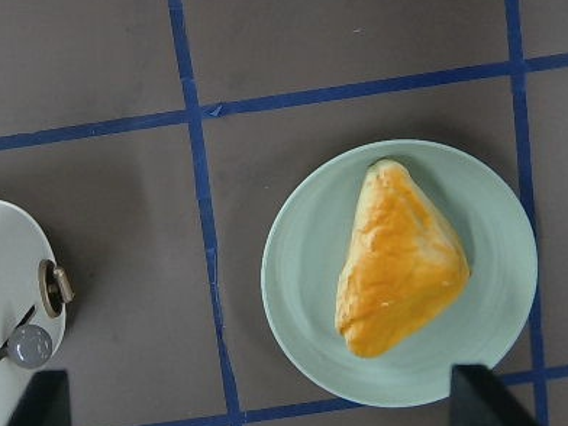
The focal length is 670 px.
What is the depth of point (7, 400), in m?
0.368
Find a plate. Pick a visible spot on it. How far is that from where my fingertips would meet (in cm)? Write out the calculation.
Where the fingertips would meet: at (256, 389), depth ~ 16.0 cm
Plate: at (310, 232), depth ~ 49.9 cm
Ahead = object depth - fingertip depth = 49.9 - 16.0 = 33.9 cm
Right of the fingertips ~ 6.3 cm
Down from the fingertips ~ 1.1 cm
Total distance = sqrt(ahead**2 + right**2 + down**2) = sqrt(33.9**2 + 6.3**2 + 1.1**2) = 34.5 cm
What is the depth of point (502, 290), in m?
0.502
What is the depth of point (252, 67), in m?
0.488
